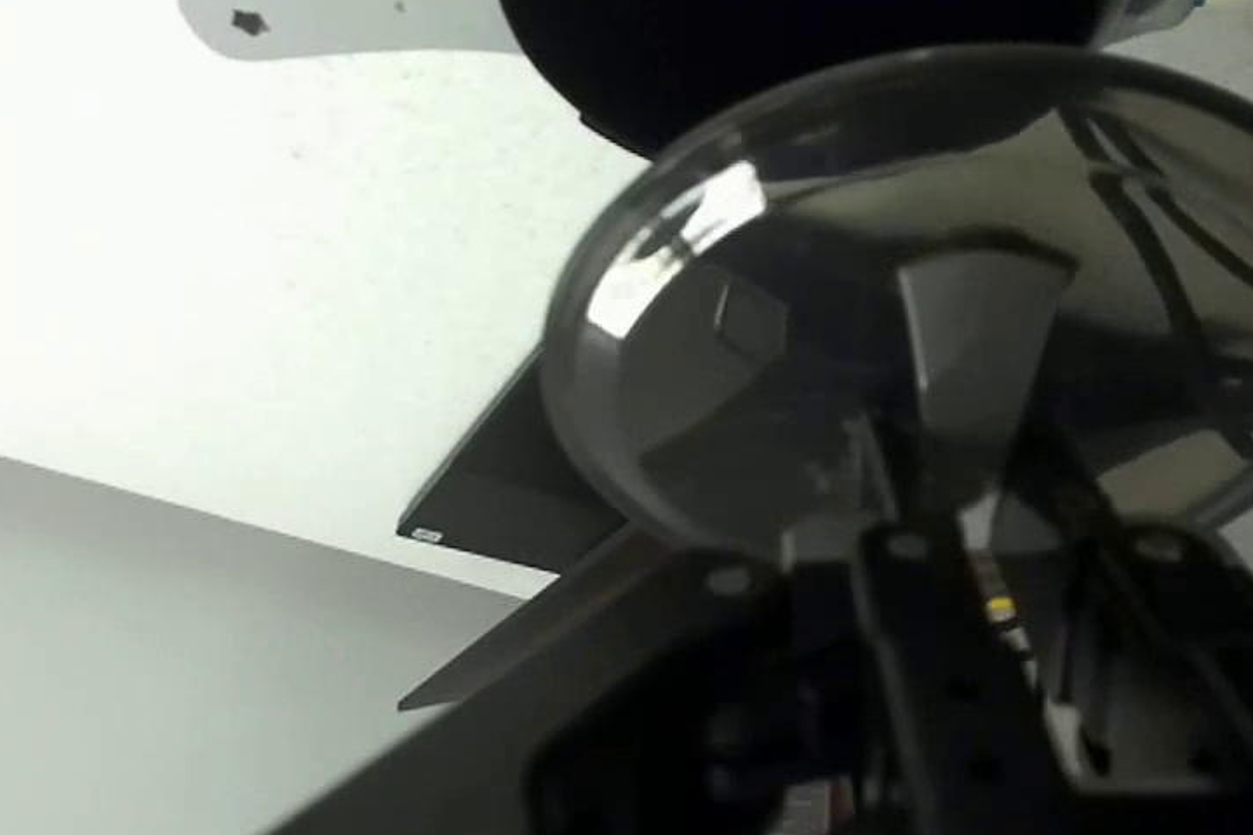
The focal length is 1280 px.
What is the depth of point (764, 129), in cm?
14.1
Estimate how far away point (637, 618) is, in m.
0.11
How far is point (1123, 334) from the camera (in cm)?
15.8
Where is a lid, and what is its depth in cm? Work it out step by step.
Location: (987, 246)
Endpoints: (943, 48), (975, 496)
Size in pixels = √((975 − 943)² + (496 − 48)²) = 449 px
Actual size ≈ 5.4 cm
Distance from the camera = focal length × actual size ÷ size in pixels = 1280 × 5.4 ÷ 449 = 15.4 cm
